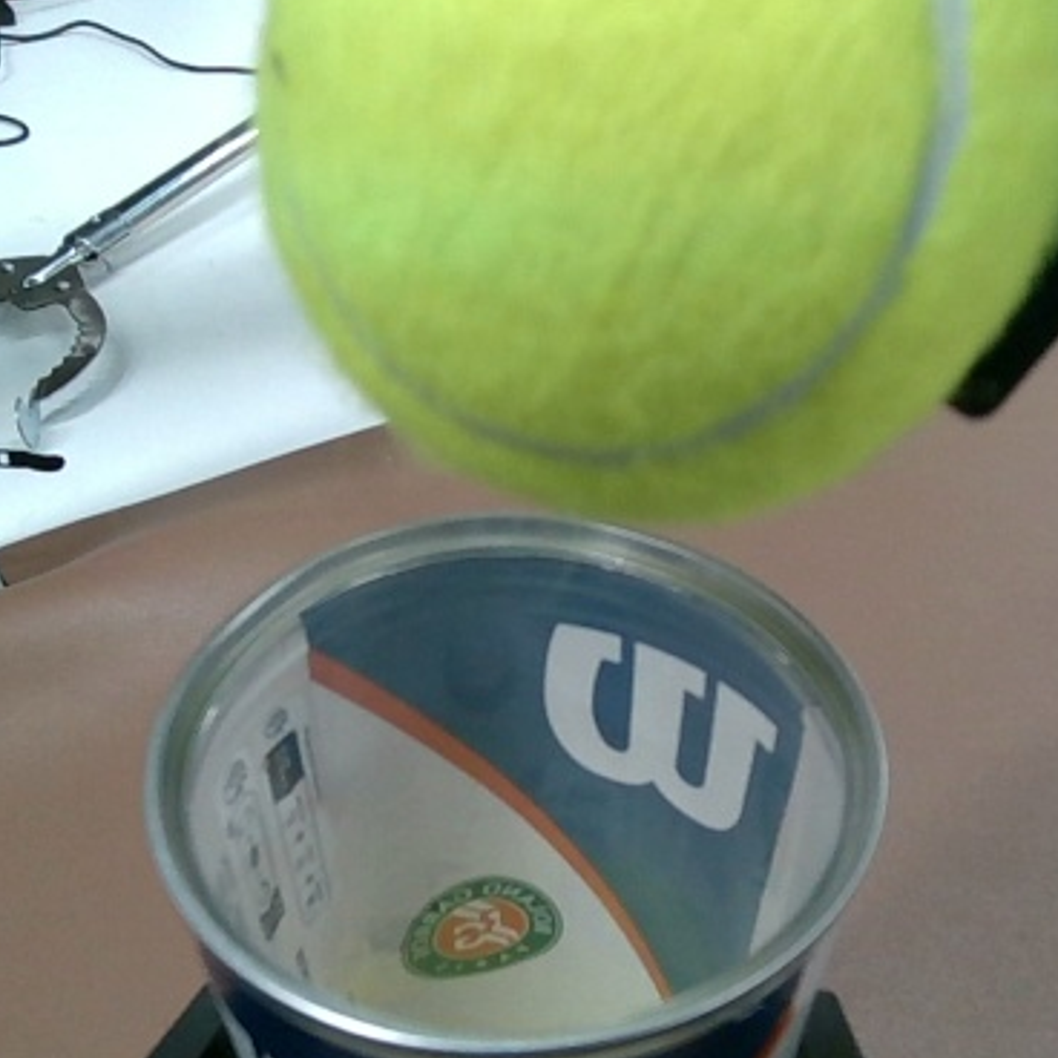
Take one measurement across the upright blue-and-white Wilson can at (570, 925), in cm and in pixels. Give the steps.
Actual size ≈ 6.3 cm
Edge pixels: (191, 925), (832, 925)
Size in the image = 832 − 191 = 641 px
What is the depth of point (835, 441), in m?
0.115
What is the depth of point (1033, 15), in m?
0.096
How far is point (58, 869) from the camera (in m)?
0.328
